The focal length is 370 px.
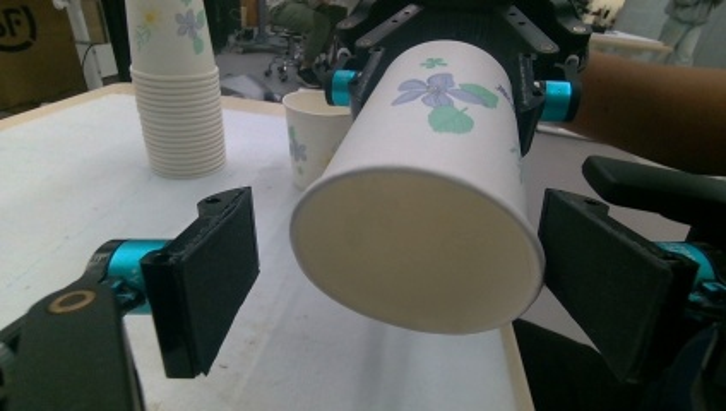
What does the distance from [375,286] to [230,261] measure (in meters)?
0.04

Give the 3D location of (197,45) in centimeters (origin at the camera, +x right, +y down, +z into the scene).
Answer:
(-13.9, -13.4, 31.0)

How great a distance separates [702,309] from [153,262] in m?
0.10

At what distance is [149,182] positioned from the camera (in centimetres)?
34.0

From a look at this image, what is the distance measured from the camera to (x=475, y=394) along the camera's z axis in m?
0.20

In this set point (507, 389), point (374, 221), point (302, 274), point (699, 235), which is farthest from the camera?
point (699, 235)

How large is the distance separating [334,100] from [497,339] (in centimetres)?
17.3

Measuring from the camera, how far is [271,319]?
0.22 m

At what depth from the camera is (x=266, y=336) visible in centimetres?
21.2

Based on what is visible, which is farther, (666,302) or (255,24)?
(255,24)

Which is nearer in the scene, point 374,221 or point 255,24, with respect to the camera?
point 374,221

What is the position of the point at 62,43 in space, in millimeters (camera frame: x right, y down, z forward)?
(-1654, -889, 2028)

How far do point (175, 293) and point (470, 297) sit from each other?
7.1cm

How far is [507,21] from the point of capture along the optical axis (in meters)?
0.16

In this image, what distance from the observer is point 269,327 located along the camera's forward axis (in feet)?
0.71

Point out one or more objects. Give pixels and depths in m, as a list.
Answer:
- single upright cup [312, 136]: 0.315 m

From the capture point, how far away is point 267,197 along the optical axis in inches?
13.30

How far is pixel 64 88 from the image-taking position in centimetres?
209.1
